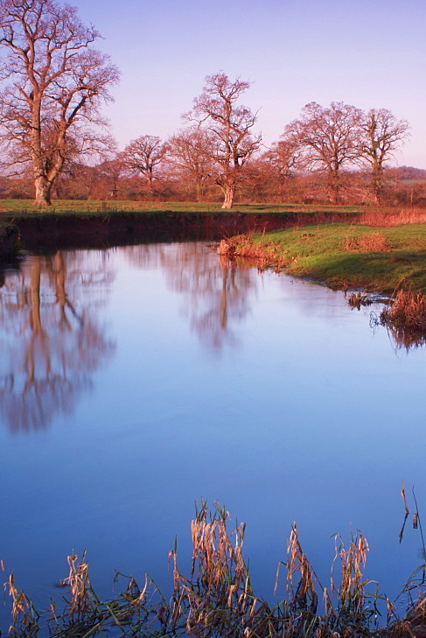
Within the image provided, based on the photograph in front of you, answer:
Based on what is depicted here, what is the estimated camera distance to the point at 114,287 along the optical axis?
17117mm

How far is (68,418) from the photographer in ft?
22.9

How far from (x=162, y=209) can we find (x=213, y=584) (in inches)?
1420

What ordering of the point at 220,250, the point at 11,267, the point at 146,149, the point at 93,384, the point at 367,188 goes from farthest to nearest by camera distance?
the point at 146,149, the point at 367,188, the point at 220,250, the point at 11,267, the point at 93,384

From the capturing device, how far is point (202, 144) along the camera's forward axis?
43.5m

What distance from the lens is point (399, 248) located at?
1891 centimetres

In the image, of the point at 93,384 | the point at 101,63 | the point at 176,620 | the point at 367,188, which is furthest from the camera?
the point at 367,188

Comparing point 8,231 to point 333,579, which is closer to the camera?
point 333,579

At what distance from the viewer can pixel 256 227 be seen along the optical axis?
34760 mm

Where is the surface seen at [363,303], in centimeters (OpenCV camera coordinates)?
(316, -34, 1320)

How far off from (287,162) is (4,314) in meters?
47.8

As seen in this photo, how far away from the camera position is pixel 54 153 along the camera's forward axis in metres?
34.2

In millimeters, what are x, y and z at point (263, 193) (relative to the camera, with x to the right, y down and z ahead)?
(4580, -11309, 56884)

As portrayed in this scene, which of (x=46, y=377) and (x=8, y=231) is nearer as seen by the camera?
(x=46, y=377)

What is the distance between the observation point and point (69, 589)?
3.75 m

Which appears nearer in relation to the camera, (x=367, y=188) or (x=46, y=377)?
(x=46, y=377)

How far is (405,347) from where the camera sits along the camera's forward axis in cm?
976

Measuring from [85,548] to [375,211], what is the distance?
113 ft

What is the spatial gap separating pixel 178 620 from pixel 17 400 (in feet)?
15.6

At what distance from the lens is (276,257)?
21368 millimetres

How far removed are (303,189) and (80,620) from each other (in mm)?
55449

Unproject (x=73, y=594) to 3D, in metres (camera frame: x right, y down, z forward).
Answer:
(-0.73, 1.45, 3.44)

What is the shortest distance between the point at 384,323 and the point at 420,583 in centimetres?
793
